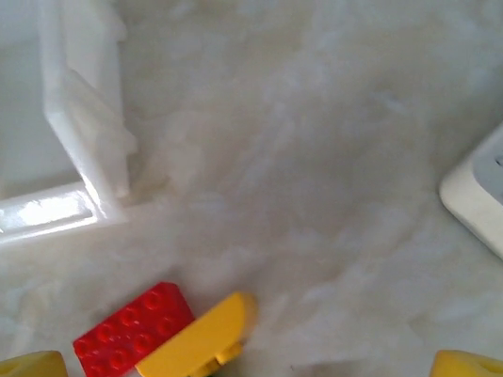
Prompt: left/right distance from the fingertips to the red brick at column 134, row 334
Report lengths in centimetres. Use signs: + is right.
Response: -6.1

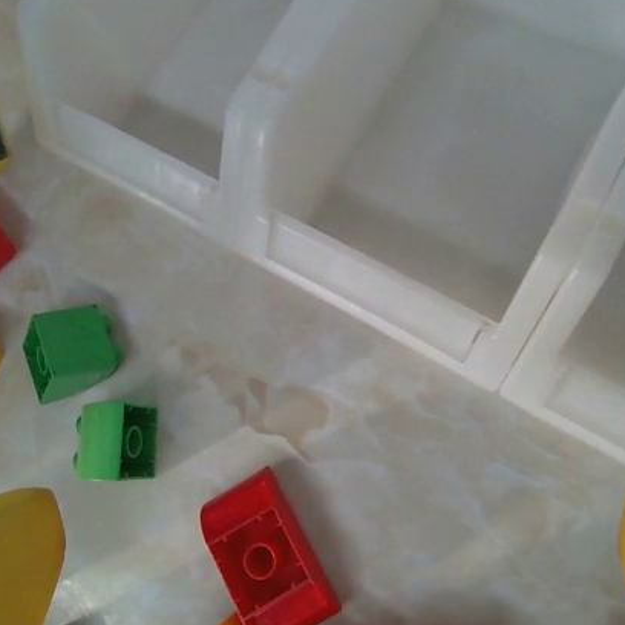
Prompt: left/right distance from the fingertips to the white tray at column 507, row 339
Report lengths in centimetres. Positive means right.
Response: +5.8

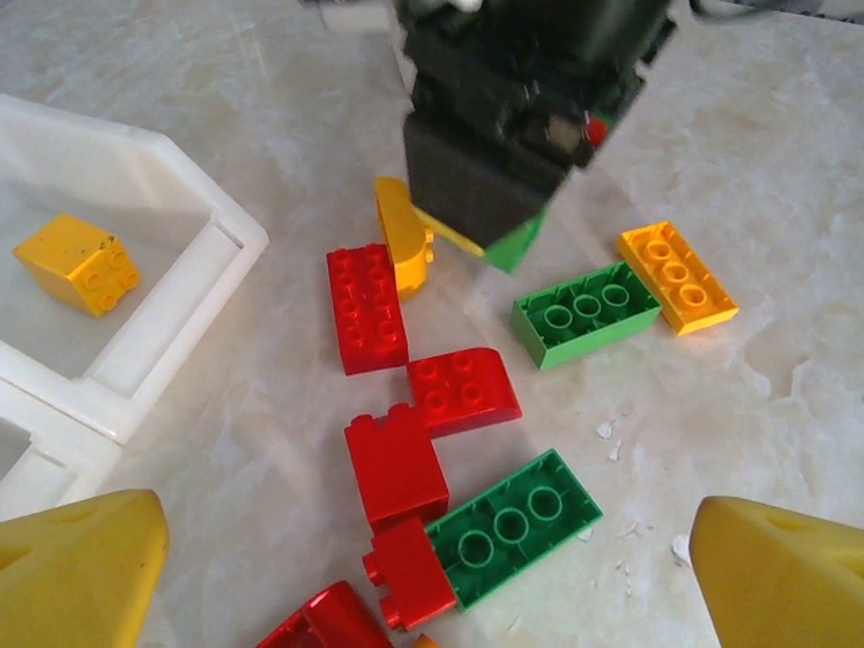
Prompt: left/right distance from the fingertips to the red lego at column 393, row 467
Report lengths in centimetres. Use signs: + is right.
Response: -1.3

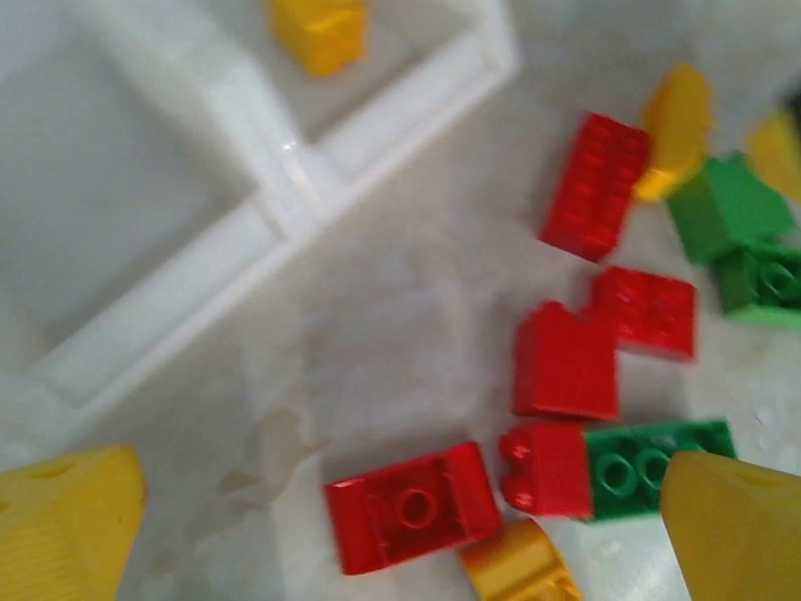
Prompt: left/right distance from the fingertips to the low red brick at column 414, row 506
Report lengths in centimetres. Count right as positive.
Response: +0.4

